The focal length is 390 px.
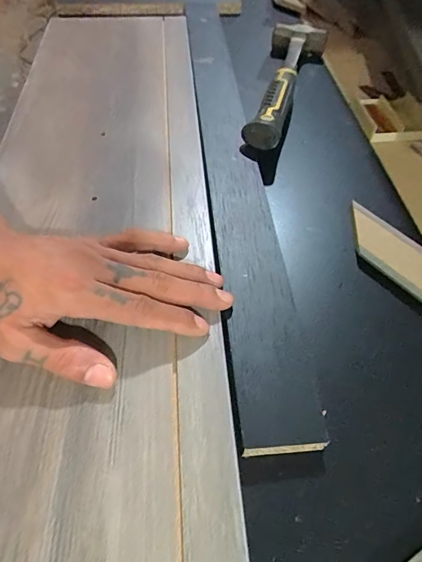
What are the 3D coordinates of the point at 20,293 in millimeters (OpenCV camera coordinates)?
(-110, 7, 224)

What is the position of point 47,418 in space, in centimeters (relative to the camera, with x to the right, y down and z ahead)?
(-9.5, 8.0, 22.5)

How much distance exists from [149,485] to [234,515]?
4.6cm

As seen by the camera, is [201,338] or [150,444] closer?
[150,444]

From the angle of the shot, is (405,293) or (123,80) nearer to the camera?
(405,293)

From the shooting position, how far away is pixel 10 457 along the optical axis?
213 millimetres

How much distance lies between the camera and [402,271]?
0.303 meters

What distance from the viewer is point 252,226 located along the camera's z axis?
320 mm

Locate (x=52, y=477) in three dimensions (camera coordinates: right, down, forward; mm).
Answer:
(-84, 105, 207)

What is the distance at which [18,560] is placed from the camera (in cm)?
18.5

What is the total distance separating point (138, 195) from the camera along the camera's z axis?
343 millimetres

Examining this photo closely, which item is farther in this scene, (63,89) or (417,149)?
(63,89)

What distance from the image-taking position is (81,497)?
0.201m

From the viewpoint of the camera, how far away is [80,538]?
0.623 ft

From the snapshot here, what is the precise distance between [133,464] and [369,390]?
0.503 ft

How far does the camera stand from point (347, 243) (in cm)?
32.7

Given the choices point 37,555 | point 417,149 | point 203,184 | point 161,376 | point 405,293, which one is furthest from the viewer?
point 417,149

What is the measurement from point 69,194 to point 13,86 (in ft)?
7.207

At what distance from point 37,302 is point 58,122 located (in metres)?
0.264

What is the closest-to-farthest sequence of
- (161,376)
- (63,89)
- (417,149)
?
1. (161,376)
2. (417,149)
3. (63,89)

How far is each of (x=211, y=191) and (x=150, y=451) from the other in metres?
0.218

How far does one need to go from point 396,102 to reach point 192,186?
285 millimetres

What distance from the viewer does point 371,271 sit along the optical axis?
0.310 meters
